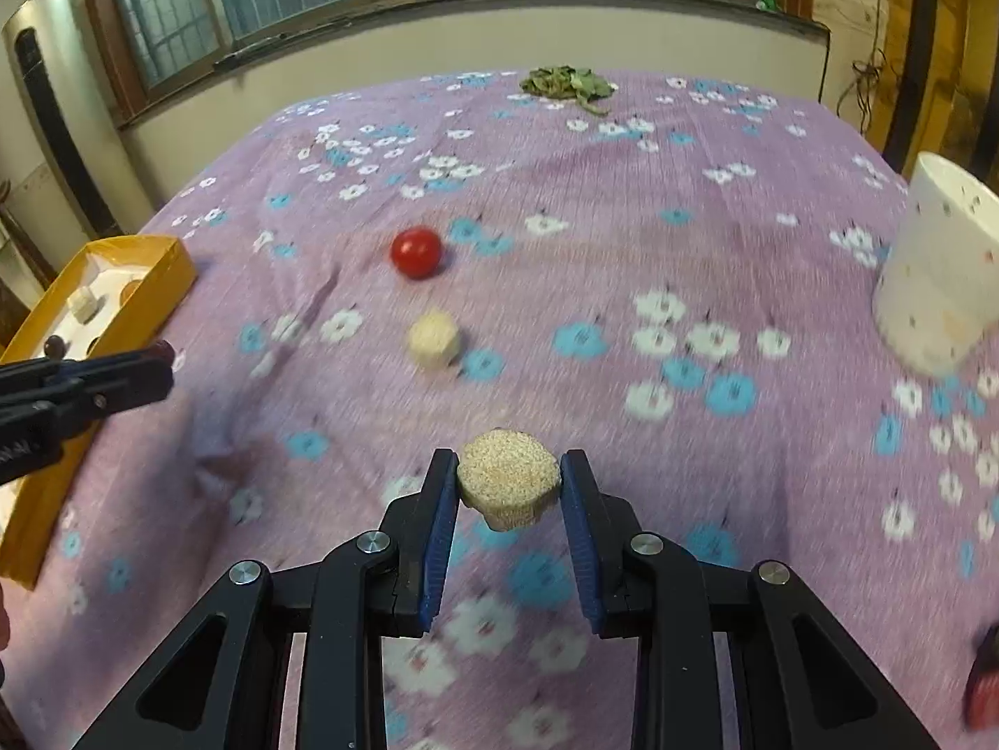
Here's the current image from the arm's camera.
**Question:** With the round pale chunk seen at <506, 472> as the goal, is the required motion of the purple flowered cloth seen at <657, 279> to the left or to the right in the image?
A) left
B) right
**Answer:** A)

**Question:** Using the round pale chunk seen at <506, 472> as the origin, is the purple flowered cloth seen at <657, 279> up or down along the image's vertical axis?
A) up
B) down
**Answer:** A)

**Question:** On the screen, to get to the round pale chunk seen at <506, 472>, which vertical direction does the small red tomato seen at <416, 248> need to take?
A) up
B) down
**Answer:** B)

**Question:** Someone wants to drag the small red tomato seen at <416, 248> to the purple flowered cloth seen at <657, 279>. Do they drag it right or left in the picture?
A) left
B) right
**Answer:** B)

